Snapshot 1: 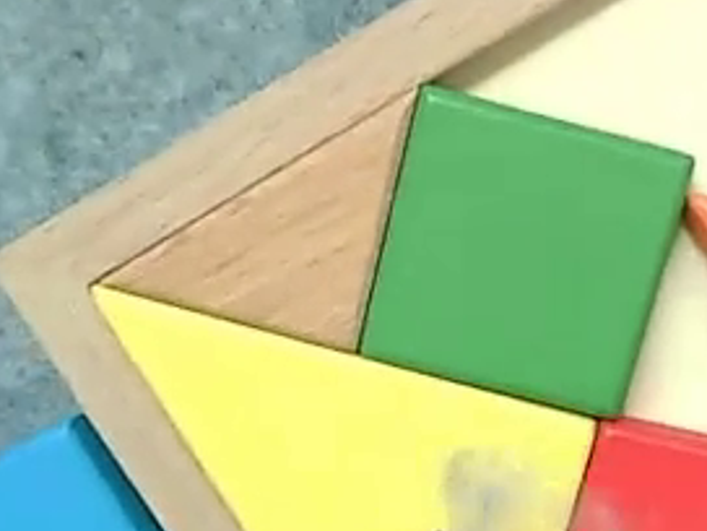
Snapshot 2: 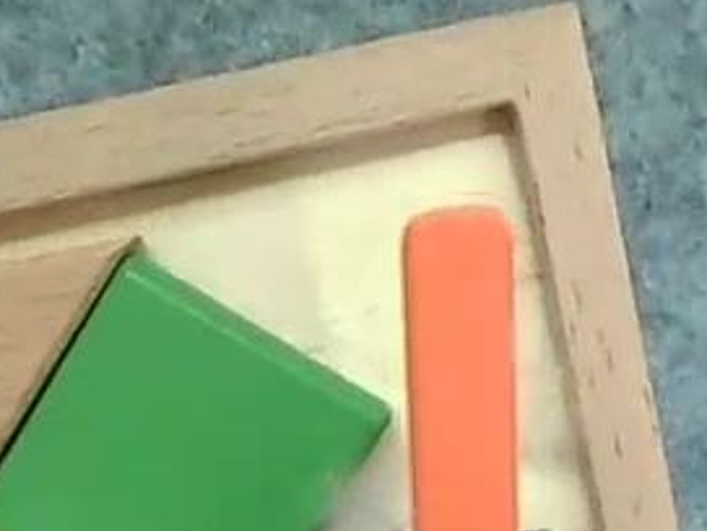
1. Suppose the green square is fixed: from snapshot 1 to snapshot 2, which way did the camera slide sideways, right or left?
right
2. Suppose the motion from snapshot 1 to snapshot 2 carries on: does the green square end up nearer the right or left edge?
left
